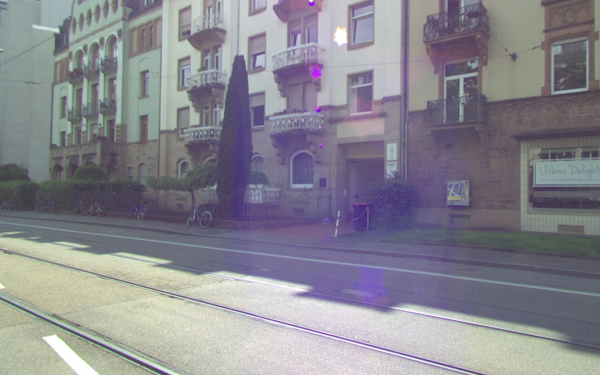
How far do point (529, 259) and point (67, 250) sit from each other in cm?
1151

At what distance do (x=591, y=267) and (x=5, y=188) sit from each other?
129ft

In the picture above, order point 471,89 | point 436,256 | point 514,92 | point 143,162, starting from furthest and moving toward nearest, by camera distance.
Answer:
point 143,162
point 471,89
point 514,92
point 436,256

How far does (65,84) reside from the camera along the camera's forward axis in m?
42.9

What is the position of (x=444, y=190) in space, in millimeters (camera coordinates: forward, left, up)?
(17788, -6216, -134)

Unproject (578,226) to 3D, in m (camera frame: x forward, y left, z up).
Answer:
(14.61, -9.93, -1.37)

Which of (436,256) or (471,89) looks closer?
(436,256)

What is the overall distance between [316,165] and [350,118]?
3075 mm

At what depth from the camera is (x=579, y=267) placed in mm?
9046

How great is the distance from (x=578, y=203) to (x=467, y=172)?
4117 mm

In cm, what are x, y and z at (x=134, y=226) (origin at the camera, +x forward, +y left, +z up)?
(1895, 725, -167)

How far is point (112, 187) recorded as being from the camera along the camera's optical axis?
28800 mm

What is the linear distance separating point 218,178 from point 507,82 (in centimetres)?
1263

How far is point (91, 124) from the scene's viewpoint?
3808 cm

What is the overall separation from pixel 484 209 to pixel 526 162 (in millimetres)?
2371

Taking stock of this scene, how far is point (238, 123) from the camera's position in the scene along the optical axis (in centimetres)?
1850

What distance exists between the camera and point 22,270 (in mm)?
8011

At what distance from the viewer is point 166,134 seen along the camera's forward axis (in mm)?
31111

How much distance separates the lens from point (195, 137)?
26931 mm

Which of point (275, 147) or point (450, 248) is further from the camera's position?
point (275, 147)

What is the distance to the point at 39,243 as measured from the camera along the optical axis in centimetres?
1263

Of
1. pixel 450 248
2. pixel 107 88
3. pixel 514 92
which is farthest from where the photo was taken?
pixel 107 88

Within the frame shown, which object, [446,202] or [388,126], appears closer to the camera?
[446,202]
